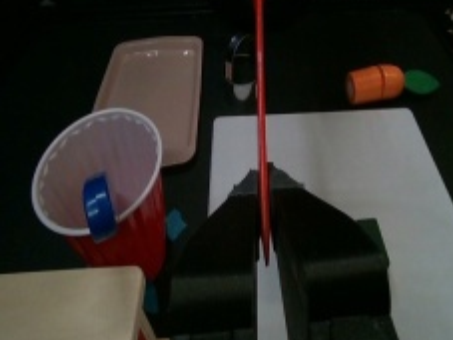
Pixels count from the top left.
What length does the orange toy have? Report lengths in inches.
3.3 in.
How do the pink tray and the orange toy compare, which is closer to the camera?
The orange toy.
